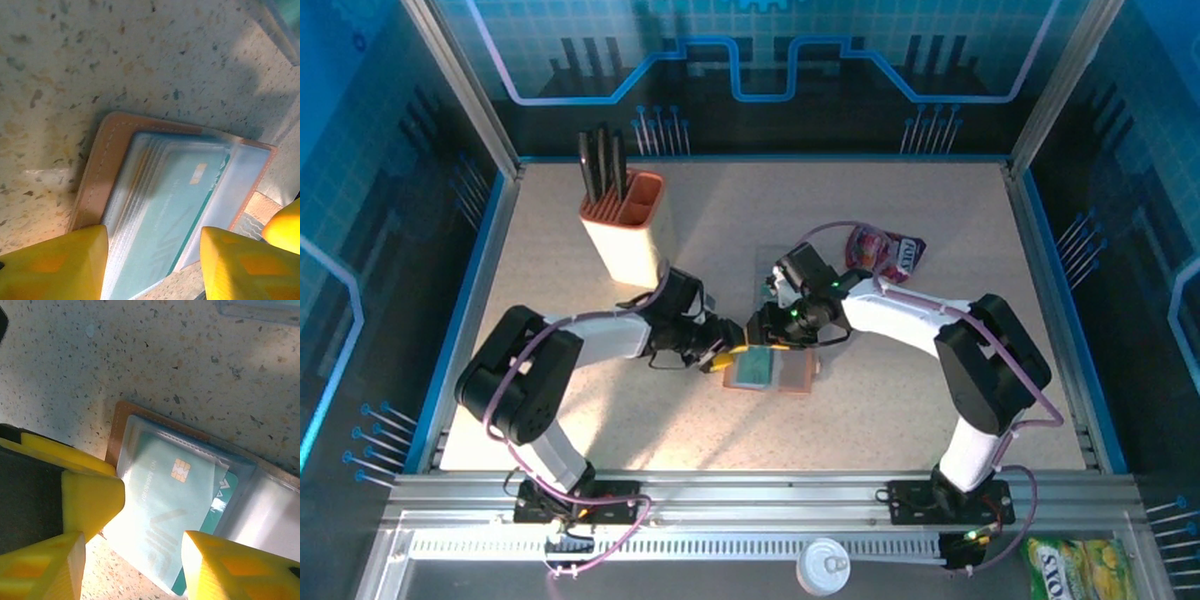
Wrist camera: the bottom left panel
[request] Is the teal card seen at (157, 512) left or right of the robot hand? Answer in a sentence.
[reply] To bring the tool in line with the teal card seen at (157, 512), nudge it right.
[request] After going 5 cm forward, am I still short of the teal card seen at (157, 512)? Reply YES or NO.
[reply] NO
